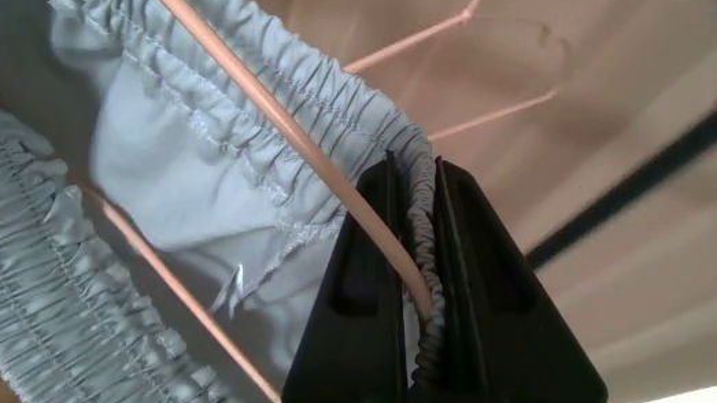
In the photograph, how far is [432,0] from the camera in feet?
1.72

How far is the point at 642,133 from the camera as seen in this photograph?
610 millimetres

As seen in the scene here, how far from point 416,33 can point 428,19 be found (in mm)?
27

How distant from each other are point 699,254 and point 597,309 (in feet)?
0.81

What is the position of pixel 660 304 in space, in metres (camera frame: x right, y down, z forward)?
(0.562, 0.193, 0.792)

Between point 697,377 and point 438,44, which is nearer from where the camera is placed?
point 438,44

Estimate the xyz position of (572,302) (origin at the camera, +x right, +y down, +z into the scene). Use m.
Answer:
(0.456, 0.214, 0.920)

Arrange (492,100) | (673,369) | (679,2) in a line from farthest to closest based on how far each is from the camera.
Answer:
(673,369)
(492,100)
(679,2)

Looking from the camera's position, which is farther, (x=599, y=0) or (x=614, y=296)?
(x=614, y=296)

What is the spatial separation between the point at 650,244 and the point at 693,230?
0.253 ft

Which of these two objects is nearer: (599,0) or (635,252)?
(599,0)

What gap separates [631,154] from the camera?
0.64m

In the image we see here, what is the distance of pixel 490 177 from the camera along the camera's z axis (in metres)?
0.74

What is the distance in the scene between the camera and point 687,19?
0.46m

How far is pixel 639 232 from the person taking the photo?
74.3 centimetres

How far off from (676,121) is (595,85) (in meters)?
0.13

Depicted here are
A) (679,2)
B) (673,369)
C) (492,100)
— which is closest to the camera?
(679,2)

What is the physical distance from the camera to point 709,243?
0.68m

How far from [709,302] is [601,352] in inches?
10.69

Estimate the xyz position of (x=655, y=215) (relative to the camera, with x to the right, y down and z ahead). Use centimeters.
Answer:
(49.7, 2.4, 70.9)

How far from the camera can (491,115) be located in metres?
0.63

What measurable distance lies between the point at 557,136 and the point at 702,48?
0.20m

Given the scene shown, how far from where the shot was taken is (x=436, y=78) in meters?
0.61
